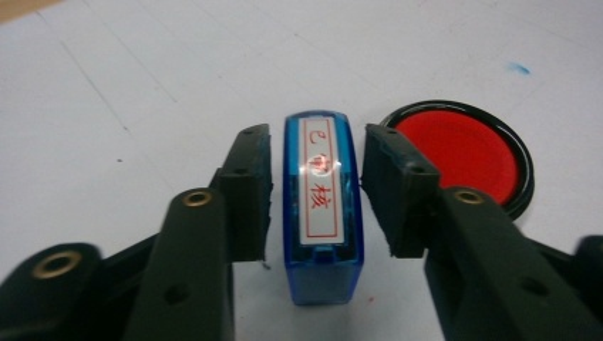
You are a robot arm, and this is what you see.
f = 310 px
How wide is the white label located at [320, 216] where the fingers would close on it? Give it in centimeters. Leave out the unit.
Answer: 1.0
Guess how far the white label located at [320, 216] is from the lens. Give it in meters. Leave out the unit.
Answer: 0.075
